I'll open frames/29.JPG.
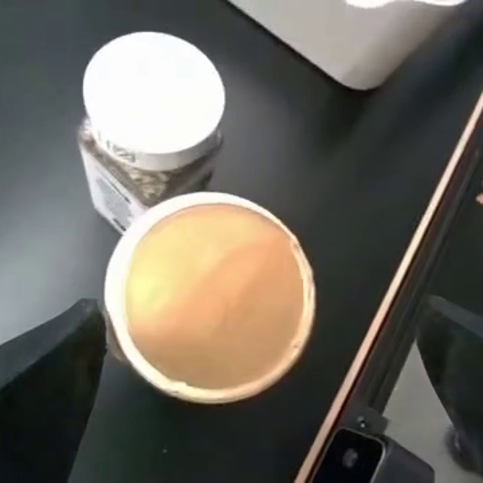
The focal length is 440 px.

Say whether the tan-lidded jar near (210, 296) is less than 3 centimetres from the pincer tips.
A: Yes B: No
A

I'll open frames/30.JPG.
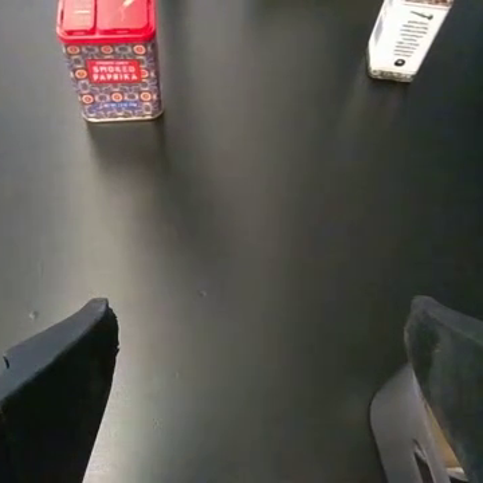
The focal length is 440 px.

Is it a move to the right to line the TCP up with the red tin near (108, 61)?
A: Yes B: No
B

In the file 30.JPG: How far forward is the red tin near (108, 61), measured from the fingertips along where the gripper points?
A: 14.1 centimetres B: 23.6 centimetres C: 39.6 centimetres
B

